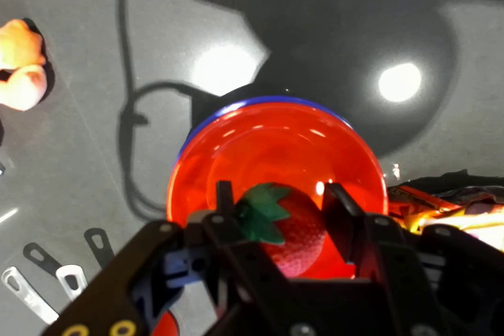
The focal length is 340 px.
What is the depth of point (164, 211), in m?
0.30
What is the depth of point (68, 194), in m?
0.30
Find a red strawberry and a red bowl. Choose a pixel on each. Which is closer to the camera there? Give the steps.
Red strawberry: pixel (295, 235), depth ~ 15.1 cm
Red bowl: pixel (246, 157), depth ~ 25.9 cm
Depths: 15.1 < 25.9
Closer: red strawberry
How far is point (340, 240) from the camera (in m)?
0.14
